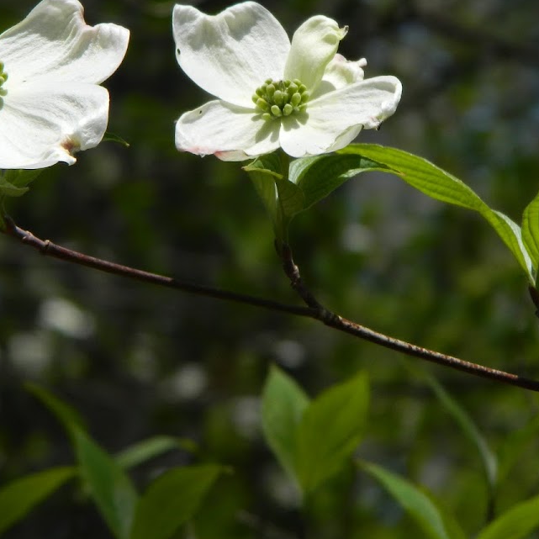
Report the depth value at the green leaf @ (446, 192).
around 0.357 metres

distance camera pixel (53, 123)
around 0.373 metres

Which has the larger distance to the camera, pixel (333, 434) or pixel (315, 121)?
pixel (333, 434)

